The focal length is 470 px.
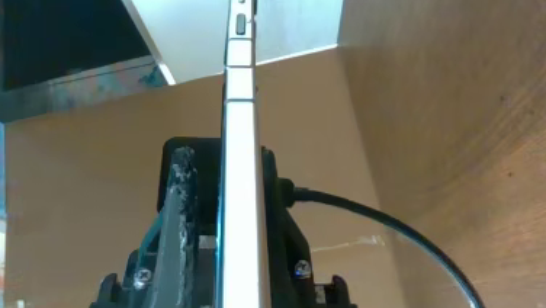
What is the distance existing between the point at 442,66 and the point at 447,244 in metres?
0.223

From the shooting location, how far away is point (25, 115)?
3.393ft

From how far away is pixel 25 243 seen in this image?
3.057 feet

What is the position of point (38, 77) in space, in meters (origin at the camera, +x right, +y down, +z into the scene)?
(-0.546, -0.178, 1.070)

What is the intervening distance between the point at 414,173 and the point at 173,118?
533mm

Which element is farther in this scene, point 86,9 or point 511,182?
point 86,9

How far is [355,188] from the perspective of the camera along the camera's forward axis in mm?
920

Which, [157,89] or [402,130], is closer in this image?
[402,130]

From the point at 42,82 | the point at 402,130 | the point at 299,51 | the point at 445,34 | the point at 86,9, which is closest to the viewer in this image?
the point at 445,34

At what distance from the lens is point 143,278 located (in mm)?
176

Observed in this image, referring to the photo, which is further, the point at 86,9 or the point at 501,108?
the point at 86,9

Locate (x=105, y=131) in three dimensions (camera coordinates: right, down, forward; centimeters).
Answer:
(-35.8, -4.8, 99.0)

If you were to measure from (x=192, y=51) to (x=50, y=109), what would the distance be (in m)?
0.369

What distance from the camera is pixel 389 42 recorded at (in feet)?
2.130

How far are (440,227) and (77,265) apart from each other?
2.248ft

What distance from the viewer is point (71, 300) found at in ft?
2.924

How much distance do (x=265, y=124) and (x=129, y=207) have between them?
0.321 metres

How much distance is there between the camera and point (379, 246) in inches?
34.72

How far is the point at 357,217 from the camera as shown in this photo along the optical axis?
90.0 centimetres

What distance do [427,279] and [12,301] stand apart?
2.545ft

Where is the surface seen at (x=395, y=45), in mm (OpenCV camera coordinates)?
(161, -143, 631)

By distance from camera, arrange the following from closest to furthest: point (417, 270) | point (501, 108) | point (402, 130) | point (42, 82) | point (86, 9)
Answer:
point (501, 108)
point (402, 130)
point (417, 270)
point (86, 9)
point (42, 82)

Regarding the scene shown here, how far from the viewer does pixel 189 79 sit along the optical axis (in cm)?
101.7
